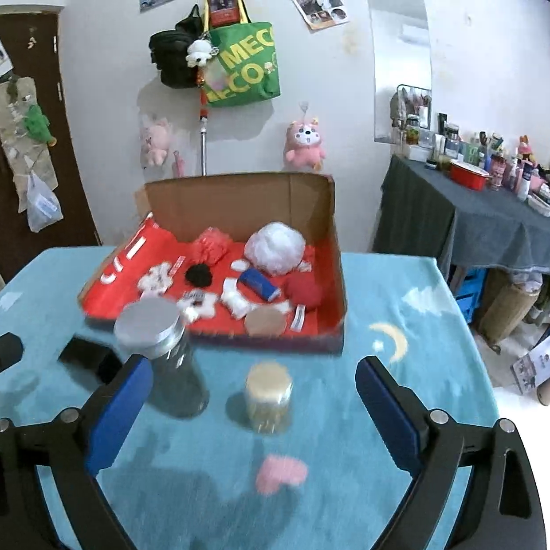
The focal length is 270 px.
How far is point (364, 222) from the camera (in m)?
1.35
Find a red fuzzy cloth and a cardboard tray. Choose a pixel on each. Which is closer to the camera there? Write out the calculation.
Red fuzzy cloth: at (214, 243), depth ≈ 44.1 cm
Cardboard tray: at (238, 205), depth ≈ 48.7 cm
Comparison: 44.1 < 48.7
Closer: red fuzzy cloth
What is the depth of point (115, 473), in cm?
20.2
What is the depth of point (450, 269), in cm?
72.9
